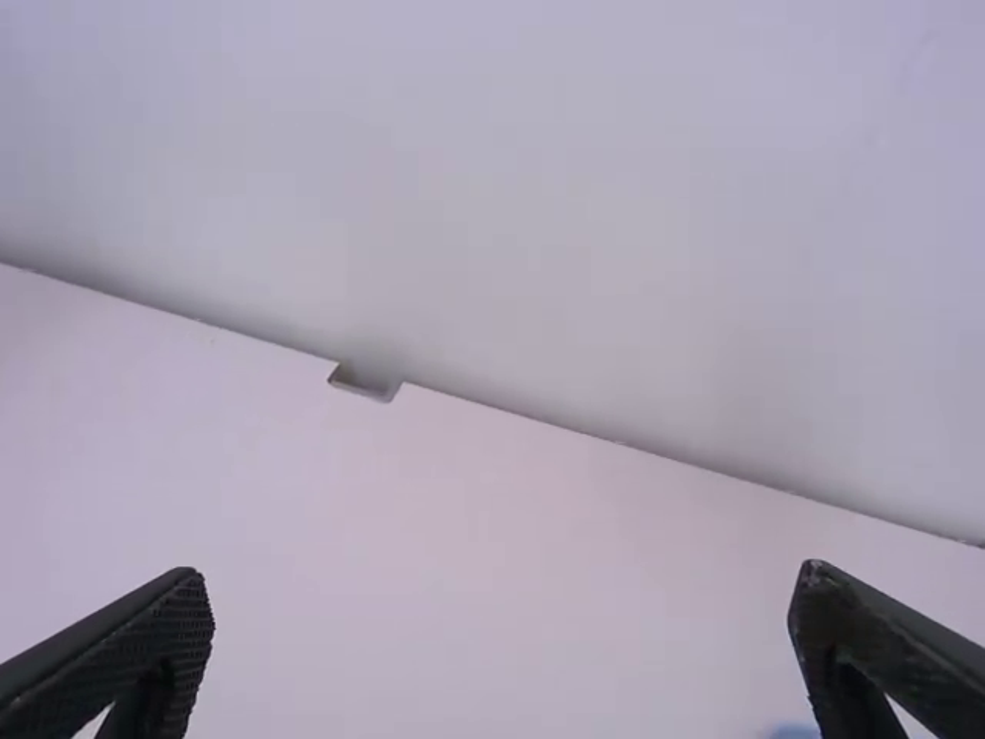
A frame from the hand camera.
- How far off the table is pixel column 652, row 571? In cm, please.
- Its height is 0.0 centimeters.
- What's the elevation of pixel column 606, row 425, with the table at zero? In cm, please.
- Its height is 0.0 centimeters.
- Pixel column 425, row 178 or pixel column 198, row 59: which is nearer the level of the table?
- It's pixel column 425, row 178.
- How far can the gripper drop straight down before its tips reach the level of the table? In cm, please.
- The tips are 31.3 centimeters up.
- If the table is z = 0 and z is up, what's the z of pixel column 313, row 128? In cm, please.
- It's 21.4 centimeters up.
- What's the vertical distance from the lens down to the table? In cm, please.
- It's 40.2 centimeters up.
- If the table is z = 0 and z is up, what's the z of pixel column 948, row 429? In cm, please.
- Its height is 10.2 centimeters.
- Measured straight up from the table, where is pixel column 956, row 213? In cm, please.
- Its height is 26.1 centimeters.
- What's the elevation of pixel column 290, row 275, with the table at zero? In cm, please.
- It's 6.9 centimeters up.
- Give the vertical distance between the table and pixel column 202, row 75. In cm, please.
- It's 23.5 centimeters up.
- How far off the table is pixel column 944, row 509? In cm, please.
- Its height is 1.8 centimeters.
